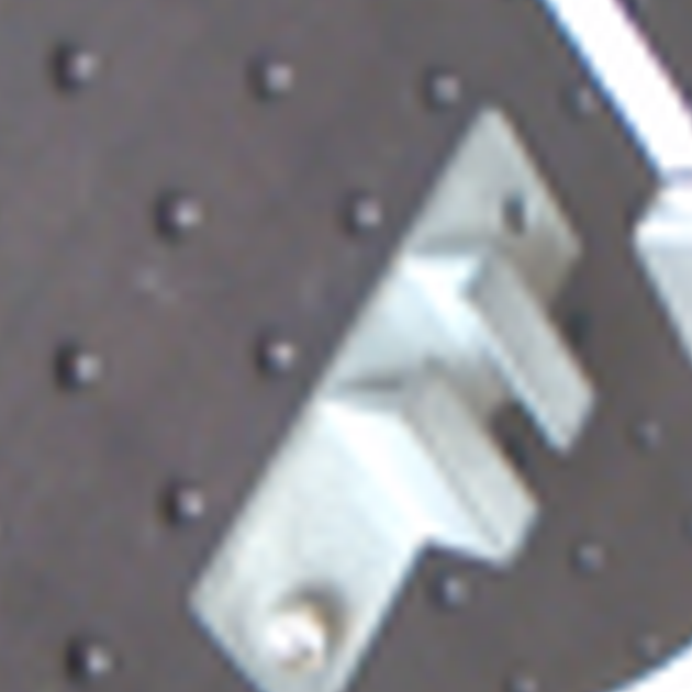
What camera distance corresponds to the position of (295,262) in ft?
0.69

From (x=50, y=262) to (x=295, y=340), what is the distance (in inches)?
1.82

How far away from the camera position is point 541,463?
0.24 m

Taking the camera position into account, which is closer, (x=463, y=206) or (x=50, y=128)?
(x=50, y=128)

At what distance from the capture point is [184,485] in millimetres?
201

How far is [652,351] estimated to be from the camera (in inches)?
10.11

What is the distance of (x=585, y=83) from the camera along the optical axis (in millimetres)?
246

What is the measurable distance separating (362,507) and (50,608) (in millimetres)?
59

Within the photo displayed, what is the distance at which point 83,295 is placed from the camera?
191 millimetres

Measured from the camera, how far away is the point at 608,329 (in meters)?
0.25

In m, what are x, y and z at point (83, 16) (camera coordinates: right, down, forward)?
(-0.043, -0.040, 0.190)

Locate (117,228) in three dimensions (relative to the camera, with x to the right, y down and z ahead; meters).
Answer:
(-0.038, -0.014, 0.194)

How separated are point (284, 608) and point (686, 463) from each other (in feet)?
0.35

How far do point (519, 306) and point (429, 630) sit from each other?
5.5 cm

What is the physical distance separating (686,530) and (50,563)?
14.7cm

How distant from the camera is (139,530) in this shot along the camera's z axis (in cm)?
19.7

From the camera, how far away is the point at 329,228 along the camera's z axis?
0.21 m

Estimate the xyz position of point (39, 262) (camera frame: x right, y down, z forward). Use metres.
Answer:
(-0.049, -0.010, 0.187)

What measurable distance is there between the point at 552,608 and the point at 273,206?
89mm

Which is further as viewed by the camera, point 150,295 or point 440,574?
point 440,574
